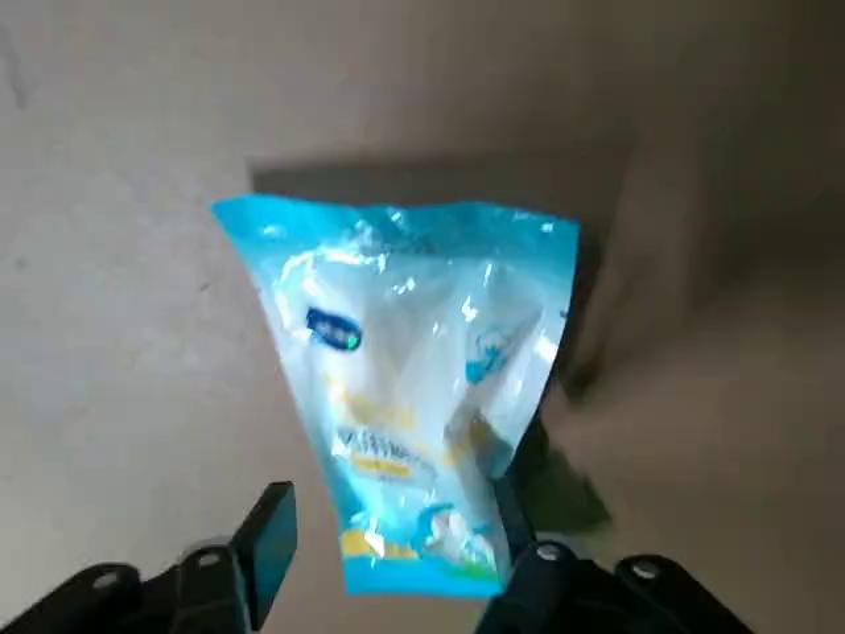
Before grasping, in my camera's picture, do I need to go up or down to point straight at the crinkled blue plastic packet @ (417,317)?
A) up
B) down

A) up

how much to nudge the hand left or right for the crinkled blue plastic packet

Right: 0.007 metres.

